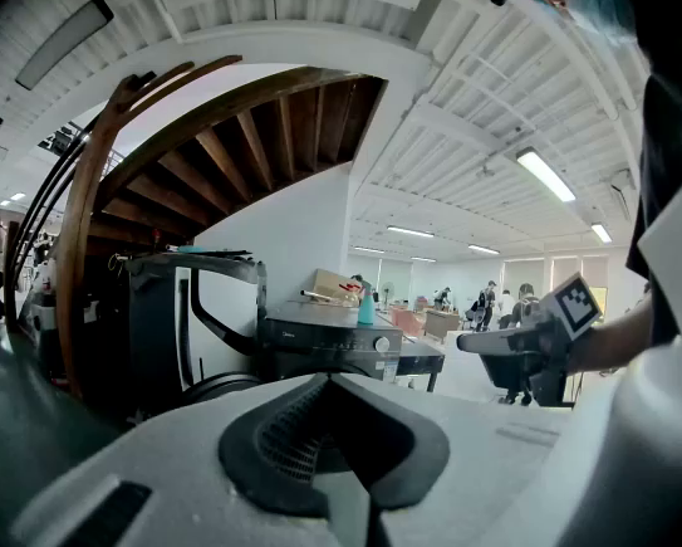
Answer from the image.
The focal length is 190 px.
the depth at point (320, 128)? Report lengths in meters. About 1.559 m.
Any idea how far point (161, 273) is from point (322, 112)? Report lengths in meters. Close to 1.682 m.
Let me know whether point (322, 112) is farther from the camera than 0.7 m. Yes
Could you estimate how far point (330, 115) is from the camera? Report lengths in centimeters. It's about 137.8 cm away.
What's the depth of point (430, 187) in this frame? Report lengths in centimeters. Its depth is about 280.2 cm.
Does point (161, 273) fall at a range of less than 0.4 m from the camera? No
